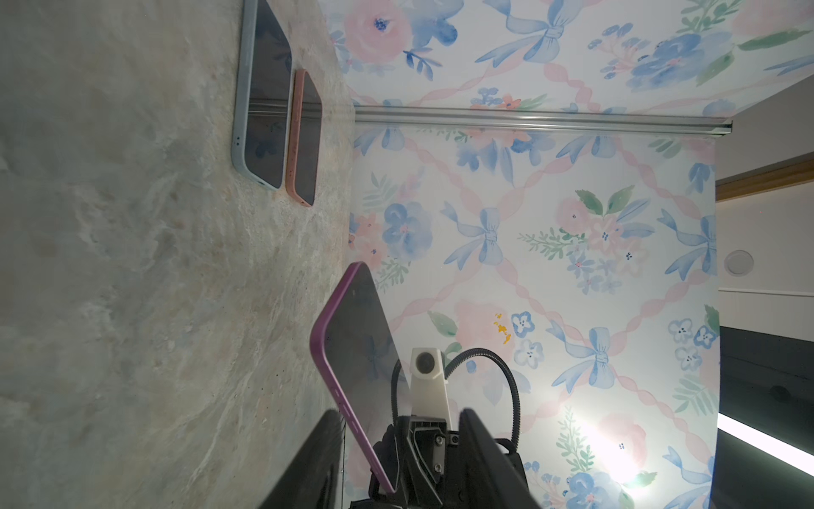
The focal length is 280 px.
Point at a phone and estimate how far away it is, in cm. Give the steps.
Location: (306, 104)
Edge pixels: (298, 201), (309, 76)
Span in pixels = sqrt((309 - 298)**2 + (201 - 76)**2) = 125 px
Real span ~ 15.3 cm
Depth = focal length * real span / span in pixels = 280 * 15.3 / 125 = 34.3 cm
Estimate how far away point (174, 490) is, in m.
0.19
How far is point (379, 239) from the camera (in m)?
0.77
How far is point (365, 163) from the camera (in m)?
0.77
